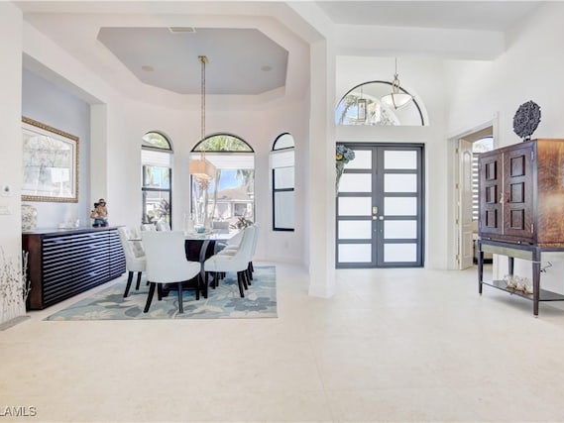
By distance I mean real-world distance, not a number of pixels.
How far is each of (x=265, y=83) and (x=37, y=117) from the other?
3.70 m

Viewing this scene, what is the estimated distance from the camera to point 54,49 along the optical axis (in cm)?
427

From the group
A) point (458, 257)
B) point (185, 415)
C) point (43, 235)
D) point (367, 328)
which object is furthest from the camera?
point (458, 257)

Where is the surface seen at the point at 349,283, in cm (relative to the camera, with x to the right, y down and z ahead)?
(99, 107, 483)

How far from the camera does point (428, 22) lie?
416 centimetres

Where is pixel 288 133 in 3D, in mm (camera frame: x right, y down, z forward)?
(145, -1624, 6812)

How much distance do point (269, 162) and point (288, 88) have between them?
1.67m

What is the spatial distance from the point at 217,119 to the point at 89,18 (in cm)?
342

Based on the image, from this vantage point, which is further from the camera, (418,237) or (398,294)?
(418,237)

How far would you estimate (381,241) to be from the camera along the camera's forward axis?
6.11 meters

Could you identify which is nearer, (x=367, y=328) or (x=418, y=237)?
(x=367, y=328)

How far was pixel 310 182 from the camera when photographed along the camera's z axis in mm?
4181

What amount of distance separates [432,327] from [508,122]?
3015 millimetres

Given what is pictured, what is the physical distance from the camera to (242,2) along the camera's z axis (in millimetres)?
3314

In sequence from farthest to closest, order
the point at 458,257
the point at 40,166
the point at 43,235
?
the point at 458,257 → the point at 40,166 → the point at 43,235

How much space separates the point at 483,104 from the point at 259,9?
11.7 feet

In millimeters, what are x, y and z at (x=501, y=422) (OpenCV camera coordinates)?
(1131, 1090, 1685)

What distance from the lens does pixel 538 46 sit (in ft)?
12.5

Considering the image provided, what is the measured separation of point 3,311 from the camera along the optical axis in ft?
10.6

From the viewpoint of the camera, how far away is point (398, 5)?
3.79m

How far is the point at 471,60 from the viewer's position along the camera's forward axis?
16.1ft

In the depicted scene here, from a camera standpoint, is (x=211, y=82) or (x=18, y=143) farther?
(x=211, y=82)

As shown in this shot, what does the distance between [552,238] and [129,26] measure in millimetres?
5180
